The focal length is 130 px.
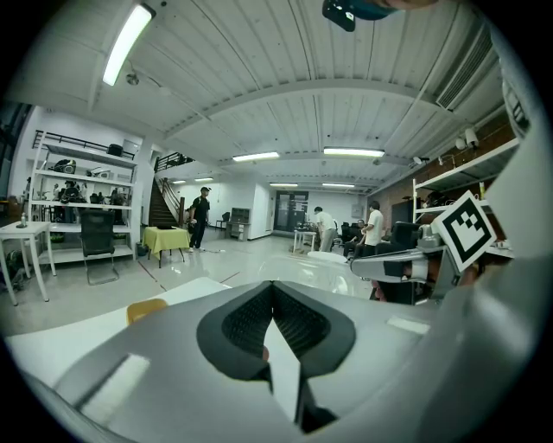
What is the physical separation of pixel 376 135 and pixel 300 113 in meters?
1.666

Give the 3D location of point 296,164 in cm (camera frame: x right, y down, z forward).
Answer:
(81.4, -188.5, 426.9)

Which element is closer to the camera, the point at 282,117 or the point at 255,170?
the point at 282,117

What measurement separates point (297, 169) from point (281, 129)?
91.85 inches

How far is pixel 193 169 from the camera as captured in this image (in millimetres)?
4899

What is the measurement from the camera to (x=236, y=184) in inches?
214.90

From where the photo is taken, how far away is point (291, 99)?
5.305ft

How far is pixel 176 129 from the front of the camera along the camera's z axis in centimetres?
219.8

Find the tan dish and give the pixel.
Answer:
(146,308)

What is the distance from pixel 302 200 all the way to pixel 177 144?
16.616ft

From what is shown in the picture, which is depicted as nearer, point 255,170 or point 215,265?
point 215,265

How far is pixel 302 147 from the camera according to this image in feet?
10.234

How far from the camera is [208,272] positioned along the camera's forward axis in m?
2.173

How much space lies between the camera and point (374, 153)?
6.727ft

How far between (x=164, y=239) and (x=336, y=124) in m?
3.803

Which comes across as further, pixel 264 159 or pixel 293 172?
pixel 293 172

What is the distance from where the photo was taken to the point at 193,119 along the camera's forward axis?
198.8 cm

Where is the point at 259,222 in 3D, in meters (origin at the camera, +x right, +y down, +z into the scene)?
(-0.611, 0.158, 5.806)
